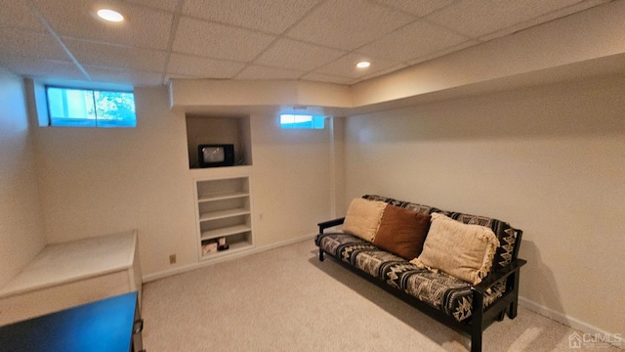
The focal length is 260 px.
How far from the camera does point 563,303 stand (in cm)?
222

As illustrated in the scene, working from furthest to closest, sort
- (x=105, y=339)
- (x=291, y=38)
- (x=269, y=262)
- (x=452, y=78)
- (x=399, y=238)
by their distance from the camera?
1. (x=269, y=262)
2. (x=399, y=238)
3. (x=452, y=78)
4. (x=291, y=38)
5. (x=105, y=339)

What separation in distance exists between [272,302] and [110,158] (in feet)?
7.89

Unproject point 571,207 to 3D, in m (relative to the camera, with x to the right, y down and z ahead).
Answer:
(2.16, 0.26, 2.14)

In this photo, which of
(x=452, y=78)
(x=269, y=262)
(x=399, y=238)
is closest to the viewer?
(x=452, y=78)

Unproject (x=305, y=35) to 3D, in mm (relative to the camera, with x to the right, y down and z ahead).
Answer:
(-51, -972, 1781)

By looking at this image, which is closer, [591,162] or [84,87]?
[591,162]

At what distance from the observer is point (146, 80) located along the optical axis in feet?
9.06

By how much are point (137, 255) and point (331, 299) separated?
7.16 ft

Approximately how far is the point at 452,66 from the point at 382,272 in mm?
1979

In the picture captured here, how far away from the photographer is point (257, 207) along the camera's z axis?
387cm

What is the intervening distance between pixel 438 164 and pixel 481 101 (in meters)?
0.81

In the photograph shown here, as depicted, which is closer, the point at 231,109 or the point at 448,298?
the point at 448,298

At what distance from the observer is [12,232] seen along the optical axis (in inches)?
79.5

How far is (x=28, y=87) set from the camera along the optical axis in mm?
2502

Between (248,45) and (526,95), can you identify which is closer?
(248,45)

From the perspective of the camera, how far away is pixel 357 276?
3.10 meters

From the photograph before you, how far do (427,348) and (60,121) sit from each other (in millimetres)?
4242

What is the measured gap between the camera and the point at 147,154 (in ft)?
10.1

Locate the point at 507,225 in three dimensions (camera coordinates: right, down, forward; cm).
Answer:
(178, 45, 234)

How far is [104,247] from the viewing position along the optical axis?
258 centimetres

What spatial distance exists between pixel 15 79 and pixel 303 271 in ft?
11.2

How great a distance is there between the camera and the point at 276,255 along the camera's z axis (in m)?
3.77
